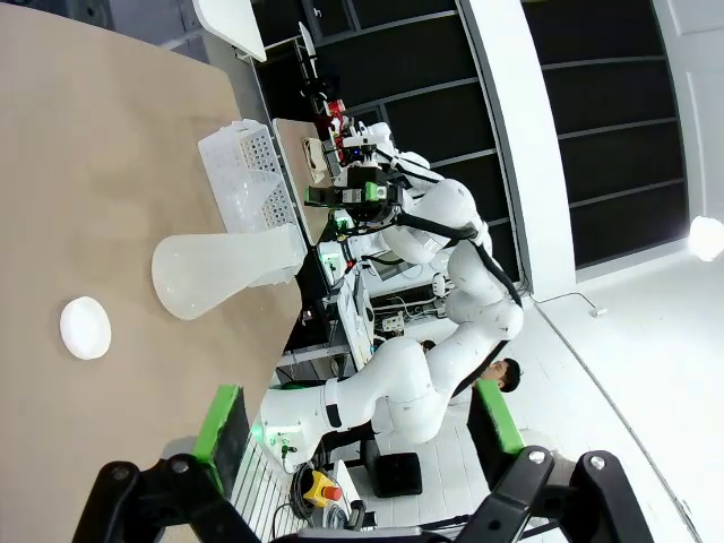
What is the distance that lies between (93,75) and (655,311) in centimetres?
503.8

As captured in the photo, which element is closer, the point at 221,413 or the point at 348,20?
the point at 221,413

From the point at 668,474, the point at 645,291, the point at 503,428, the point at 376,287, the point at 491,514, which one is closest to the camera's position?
the point at 491,514

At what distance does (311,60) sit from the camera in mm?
3702

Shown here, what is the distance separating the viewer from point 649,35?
3.621m

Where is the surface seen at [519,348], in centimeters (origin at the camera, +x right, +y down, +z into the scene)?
(173.2, 76.2, 417.2)

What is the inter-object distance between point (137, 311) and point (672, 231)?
20.911 feet

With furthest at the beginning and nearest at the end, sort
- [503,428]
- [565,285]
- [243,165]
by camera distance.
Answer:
[565,285]
[243,165]
[503,428]

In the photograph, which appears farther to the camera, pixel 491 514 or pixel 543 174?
pixel 543 174

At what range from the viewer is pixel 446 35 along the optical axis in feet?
13.464

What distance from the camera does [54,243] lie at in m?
0.281

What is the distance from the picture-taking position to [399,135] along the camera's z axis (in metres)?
4.657

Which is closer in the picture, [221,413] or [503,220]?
[221,413]

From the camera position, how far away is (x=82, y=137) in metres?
0.332

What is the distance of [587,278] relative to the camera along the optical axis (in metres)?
4.918

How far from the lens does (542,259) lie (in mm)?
4768

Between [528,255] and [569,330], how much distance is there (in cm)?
110.9

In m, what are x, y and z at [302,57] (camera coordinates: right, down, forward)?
(-0.580, -2.232, 3.681)

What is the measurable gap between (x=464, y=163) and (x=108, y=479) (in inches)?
199.64

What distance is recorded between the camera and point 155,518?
8.7 cm

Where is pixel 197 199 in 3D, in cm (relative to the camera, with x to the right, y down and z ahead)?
(-24.6, -12.0, 57.8)

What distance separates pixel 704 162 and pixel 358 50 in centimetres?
471.2

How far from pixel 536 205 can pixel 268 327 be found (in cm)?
450.3
